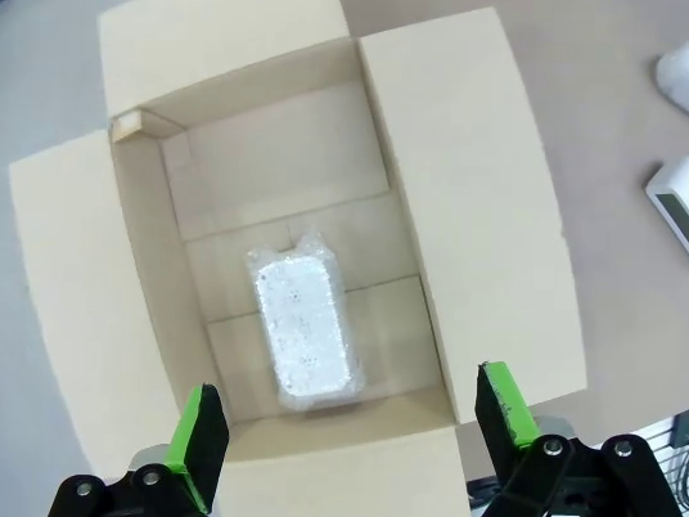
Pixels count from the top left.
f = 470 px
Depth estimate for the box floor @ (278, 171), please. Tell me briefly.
The distance between the lens and the box floor @ (278, 171) is 48.3 cm.
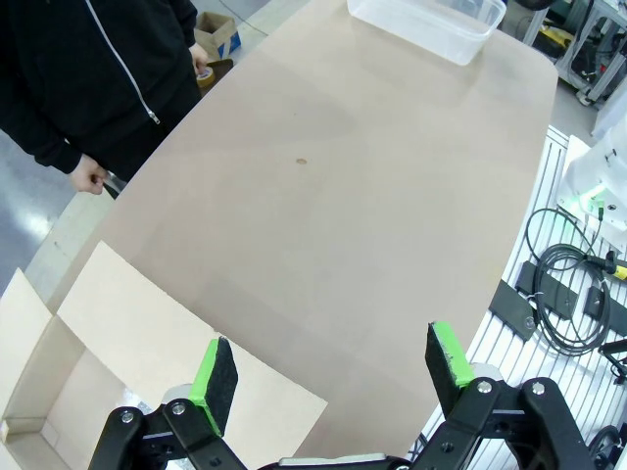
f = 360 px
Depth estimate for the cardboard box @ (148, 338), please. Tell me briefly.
The distance between the lens and the cardboard box @ (148, 338) is 36.2 cm.
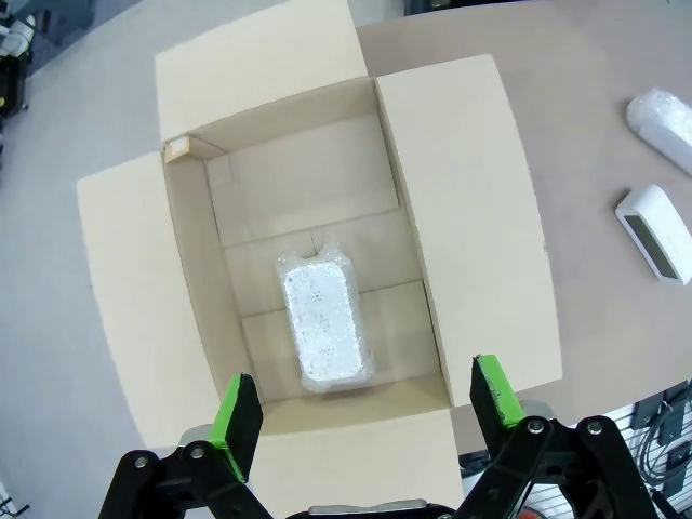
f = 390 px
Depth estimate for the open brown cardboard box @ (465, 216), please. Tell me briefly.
The distance between the lens and the open brown cardboard box @ (465, 216) is 35.7 cm.
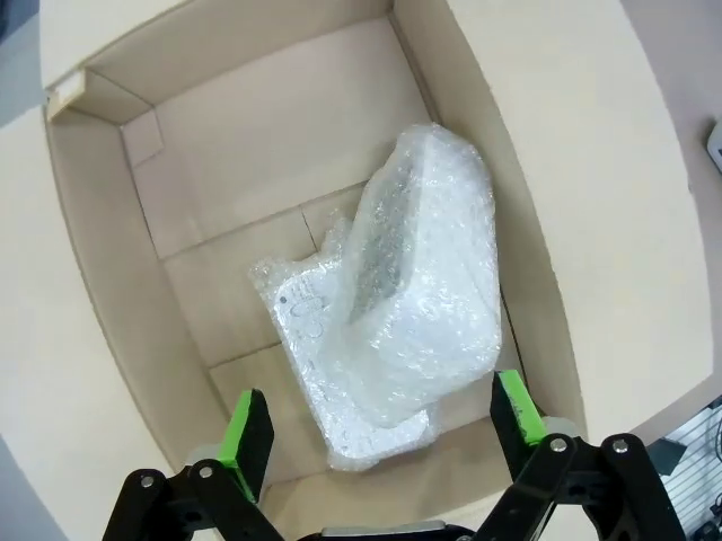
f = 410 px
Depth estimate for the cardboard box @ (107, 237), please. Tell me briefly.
The distance between the lens and the cardboard box @ (107, 237) is 24.3 cm.
